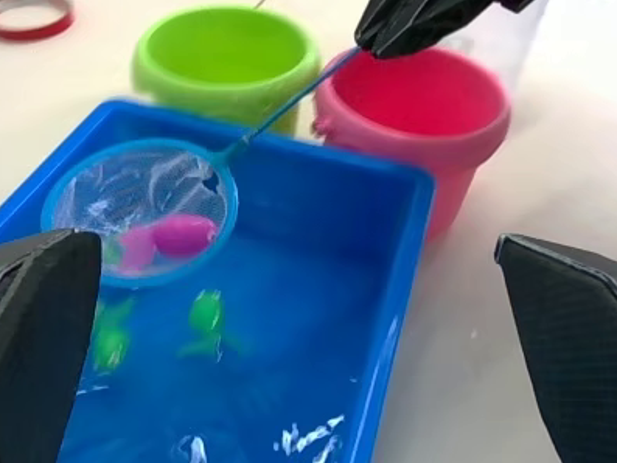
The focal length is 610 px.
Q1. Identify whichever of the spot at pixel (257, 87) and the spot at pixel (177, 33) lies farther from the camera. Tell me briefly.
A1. The spot at pixel (177, 33) is farther.

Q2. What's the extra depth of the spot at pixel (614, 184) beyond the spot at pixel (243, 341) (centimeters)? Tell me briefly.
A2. Around 13.5 centimeters, I think.

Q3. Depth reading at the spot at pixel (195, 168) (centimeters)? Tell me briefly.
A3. 26.8 centimeters or so.

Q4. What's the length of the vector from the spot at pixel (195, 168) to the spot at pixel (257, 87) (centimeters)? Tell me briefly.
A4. Approximately 5.9 centimeters.

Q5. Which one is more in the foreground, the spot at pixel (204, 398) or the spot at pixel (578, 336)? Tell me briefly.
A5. That's the spot at pixel (578, 336).

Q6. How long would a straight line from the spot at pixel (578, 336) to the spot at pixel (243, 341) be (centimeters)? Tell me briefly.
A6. 22.2 centimeters

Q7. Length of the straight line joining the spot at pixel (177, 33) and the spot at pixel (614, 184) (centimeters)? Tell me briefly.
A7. roughly 30.7 centimeters

